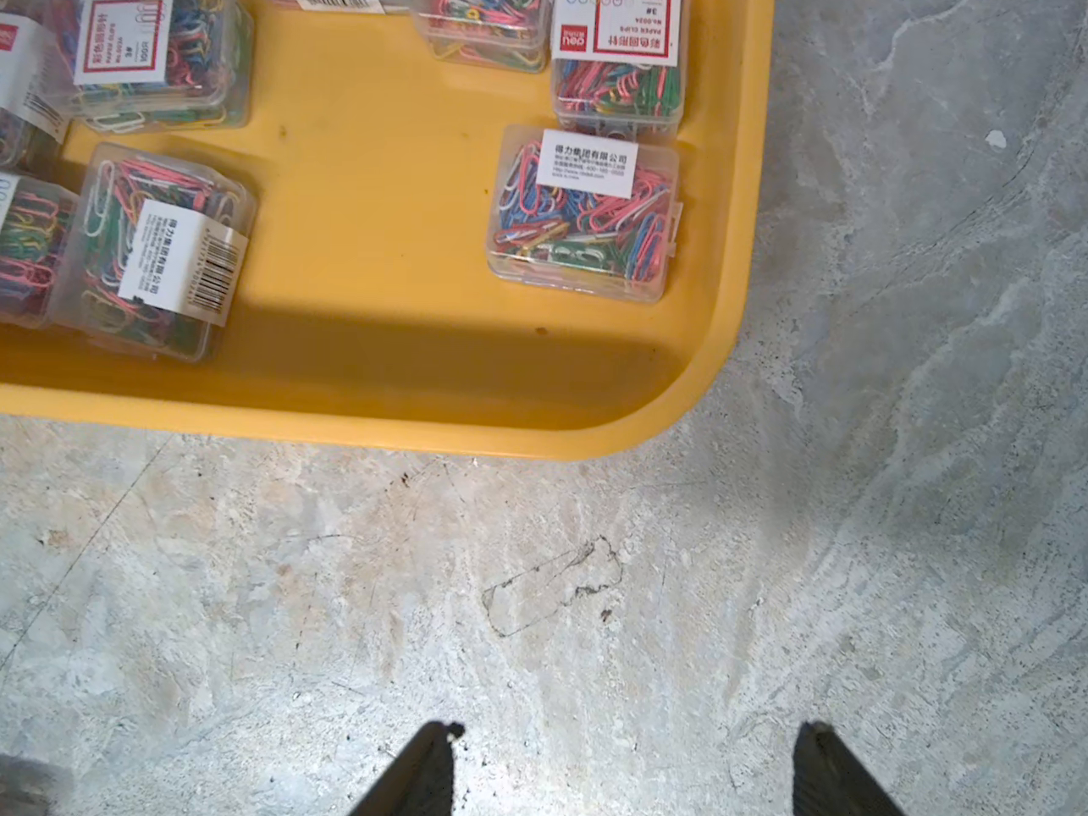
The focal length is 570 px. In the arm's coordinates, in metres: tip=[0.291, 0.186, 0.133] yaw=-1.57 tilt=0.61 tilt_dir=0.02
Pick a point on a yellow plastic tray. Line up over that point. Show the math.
Yellow plastic tray: at (378, 345)
Where the gripper would land: (621, 623)
Error right in the picture ~ -0.102 m
Error up in the picture ~ 0.103 m
Picture right, in the arm's axes = (cos(yaw), sin(yaw)) = (cos(-1.57), sin(-1.57)) = (0.001, -1.000)
Picture up, in the arm's axes = (-sin(yaw), cos(yaw)) = (1.000, 0.001)
Move = error right * picture right + error up * picture up = -0.102 * (0.001, -1.000) + 0.103 * (1.000, 0.001) = (0.103, 0.102) m
Goal = tip + move = (0.291, 0.186) + (0.103, 0.102) = (0.394, 0.288) m
Distance to move = sqrt(0.103**2 + 0.102**2) = 0.145 m
Lined up before moving (within 0.02 m)? 0.145 >= 0.02, so no
